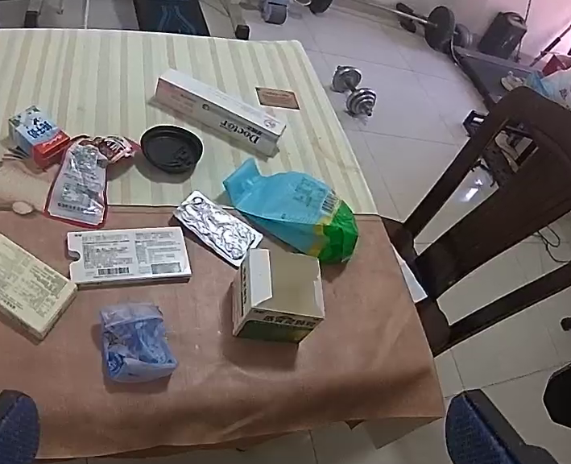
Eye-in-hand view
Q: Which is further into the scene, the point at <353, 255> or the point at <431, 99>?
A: the point at <431, 99>
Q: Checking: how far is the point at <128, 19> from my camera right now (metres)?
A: 2.12 metres
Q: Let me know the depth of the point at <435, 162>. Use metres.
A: 2.25 metres
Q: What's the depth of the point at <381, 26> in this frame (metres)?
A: 2.96 metres
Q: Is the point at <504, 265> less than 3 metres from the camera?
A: yes
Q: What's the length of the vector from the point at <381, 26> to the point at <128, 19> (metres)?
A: 1.63 metres
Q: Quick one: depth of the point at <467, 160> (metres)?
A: 1.10 metres
